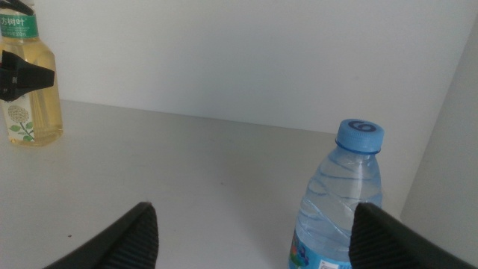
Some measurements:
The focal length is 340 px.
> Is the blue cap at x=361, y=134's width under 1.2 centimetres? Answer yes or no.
No.
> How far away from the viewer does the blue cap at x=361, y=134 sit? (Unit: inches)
9.1 inches.
